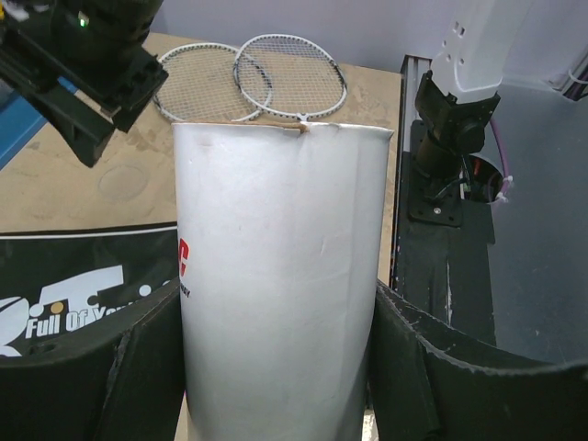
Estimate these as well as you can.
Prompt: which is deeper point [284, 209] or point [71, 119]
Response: point [71, 119]

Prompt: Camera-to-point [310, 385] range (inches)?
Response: 3.6

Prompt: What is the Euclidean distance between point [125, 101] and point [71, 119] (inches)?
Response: 1.7

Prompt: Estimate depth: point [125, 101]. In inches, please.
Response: 11.4

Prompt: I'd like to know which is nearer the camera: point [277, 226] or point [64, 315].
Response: point [277, 226]

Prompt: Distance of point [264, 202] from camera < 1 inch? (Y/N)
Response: N

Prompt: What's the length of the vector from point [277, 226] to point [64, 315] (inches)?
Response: 14.8

